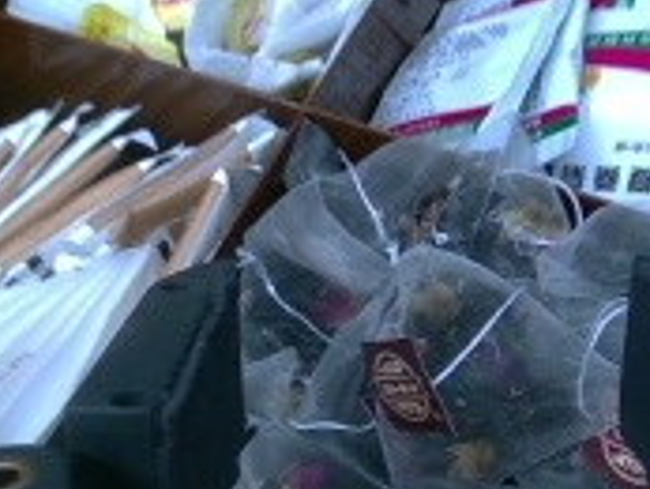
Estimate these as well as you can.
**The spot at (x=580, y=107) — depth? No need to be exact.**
22cm

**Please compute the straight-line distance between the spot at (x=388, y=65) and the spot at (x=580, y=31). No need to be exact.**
6cm

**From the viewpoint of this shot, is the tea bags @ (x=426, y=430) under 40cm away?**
Yes

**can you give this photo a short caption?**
mesh tea bags and packets in a divided box

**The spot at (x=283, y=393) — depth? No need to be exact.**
18cm

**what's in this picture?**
a divided wooden box holding sheer mesh tea bags with dried flowers inside, next to compartments of slim paper packets and printed sachets, with dark gripper jaws at the edges.

